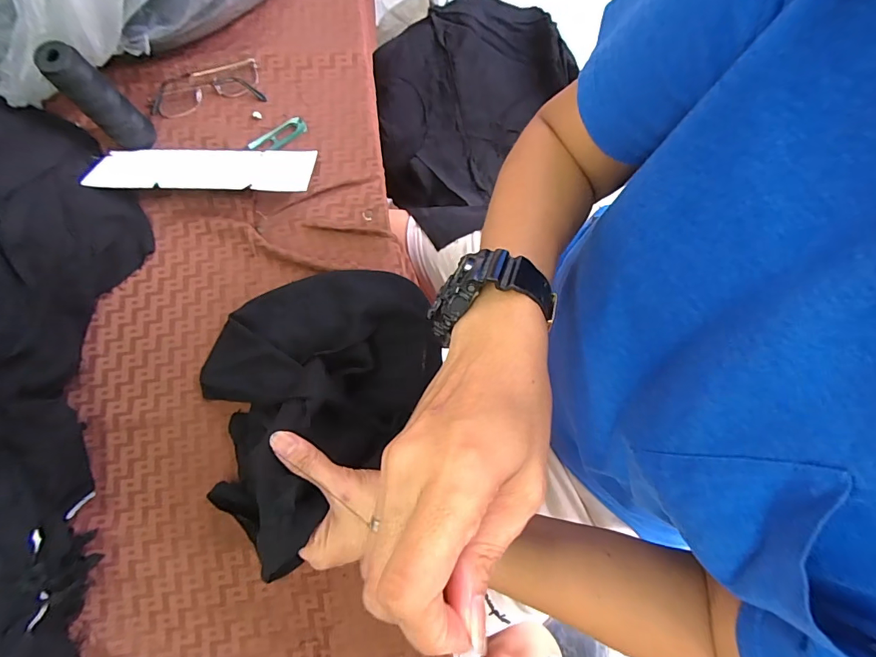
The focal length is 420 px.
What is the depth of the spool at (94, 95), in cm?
42.5
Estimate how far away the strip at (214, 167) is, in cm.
45.8
